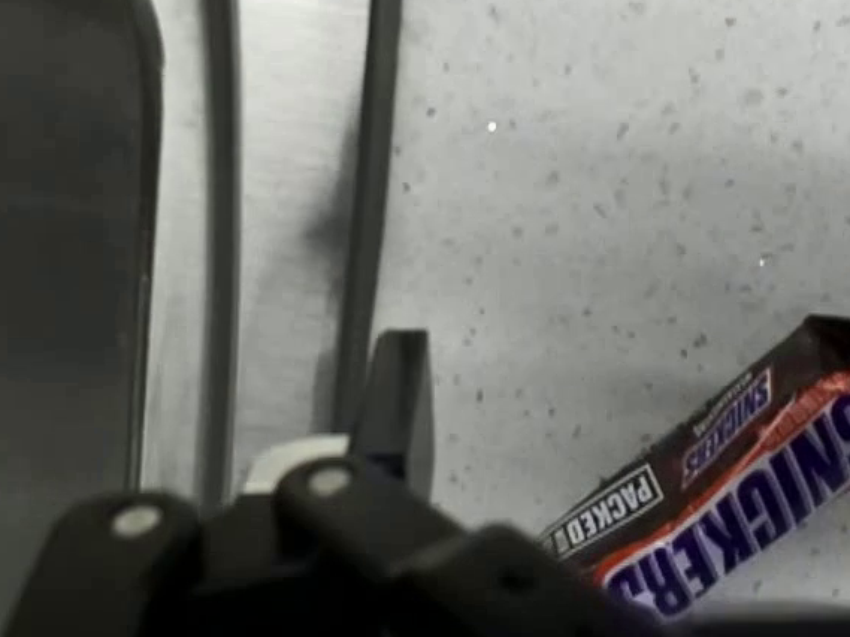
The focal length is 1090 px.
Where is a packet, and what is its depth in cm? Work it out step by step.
Location: (749, 471)
Opposite edges: (701, 409), (796, 528)
Span in pixels = sqrt((796 - 701)**2 + (528 - 409)**2) = 152 px
Physical span ~ 3.2 cm
Distance from the camera = focal length * physical span / span in pixels = 1090 * 3.2 / 152 = 22.9 cm
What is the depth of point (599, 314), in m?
0.243
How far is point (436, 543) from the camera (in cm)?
10.0
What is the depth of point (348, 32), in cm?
22.2
